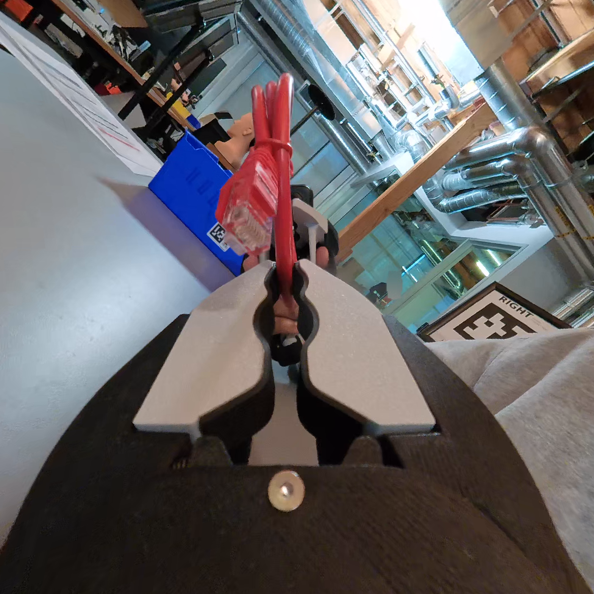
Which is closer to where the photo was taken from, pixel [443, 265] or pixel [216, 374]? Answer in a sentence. Between pixel [443, 265] and pixel [216, 374], the one more in the foreground is pixel [216, 374].
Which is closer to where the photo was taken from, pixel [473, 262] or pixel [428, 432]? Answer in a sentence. Between pixel [473, 262] and pixel [428, 432], the one more in the foreground is pixel [428, 432].
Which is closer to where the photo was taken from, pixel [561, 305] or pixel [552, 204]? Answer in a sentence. Between pixel [561, 305] and pixel [552, 204], the one more in the foreground is pixel [552, 204].
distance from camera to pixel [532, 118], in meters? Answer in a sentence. The camera is separated from pixel [532, 118] by 2.36 meters.
